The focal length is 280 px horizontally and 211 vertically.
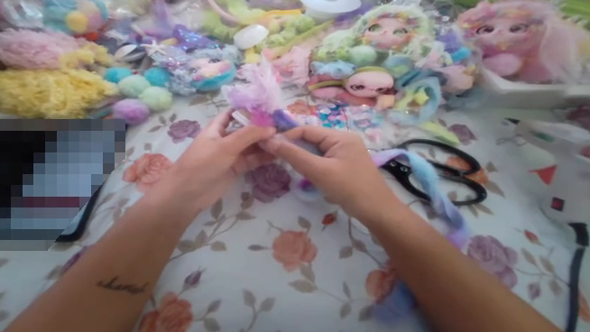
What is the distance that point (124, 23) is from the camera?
329 mm

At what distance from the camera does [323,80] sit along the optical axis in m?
0.373

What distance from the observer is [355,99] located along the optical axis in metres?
0.379

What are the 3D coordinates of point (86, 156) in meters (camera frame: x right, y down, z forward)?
(-0.279, -0.015, 0.356)

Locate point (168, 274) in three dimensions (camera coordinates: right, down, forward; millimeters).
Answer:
(-108, 118, 261)

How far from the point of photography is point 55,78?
0.829ft

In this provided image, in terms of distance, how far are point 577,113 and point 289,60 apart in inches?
16.17

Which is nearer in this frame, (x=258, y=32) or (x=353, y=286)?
(x=353, y=286)

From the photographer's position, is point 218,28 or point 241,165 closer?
point 241,165

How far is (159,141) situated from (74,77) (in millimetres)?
130

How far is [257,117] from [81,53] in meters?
0.241

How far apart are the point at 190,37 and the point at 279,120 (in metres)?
0.252

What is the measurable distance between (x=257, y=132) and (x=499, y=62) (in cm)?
33.0

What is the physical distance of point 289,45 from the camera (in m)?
0.352

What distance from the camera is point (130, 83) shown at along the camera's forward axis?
29.9 cm

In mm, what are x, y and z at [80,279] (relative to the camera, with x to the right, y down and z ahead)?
(-142, 97, 198)

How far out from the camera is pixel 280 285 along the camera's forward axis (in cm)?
27.2

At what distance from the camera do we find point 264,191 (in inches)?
11.98

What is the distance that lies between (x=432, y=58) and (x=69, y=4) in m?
0.439

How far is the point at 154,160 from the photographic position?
0.971ft
